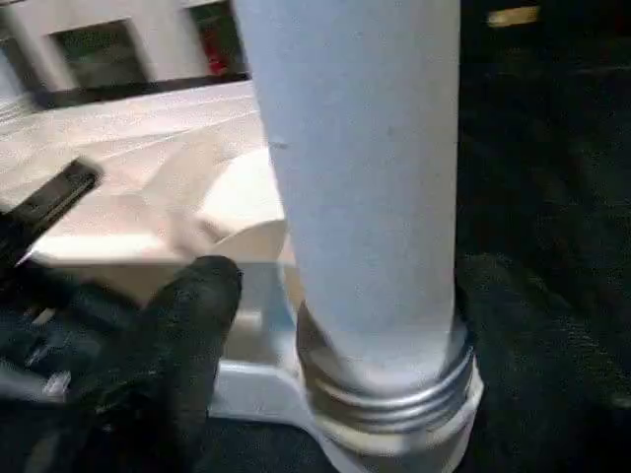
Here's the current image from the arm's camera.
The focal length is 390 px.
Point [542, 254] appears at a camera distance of 251 mm.
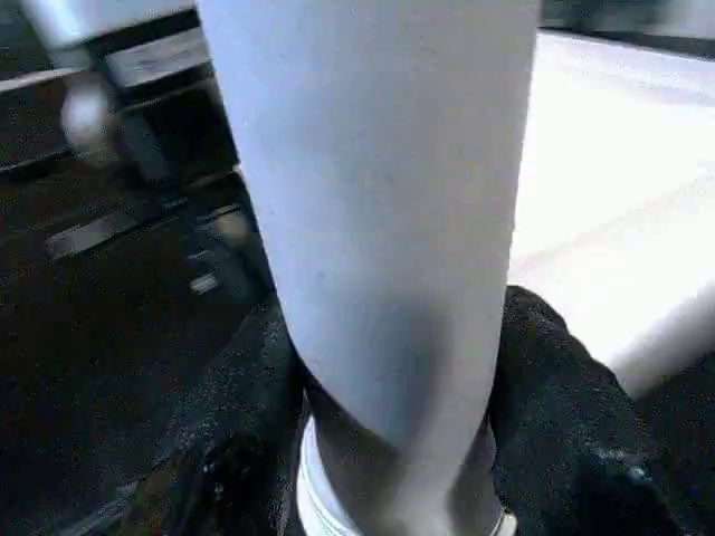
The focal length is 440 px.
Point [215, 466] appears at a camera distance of 55 mm.
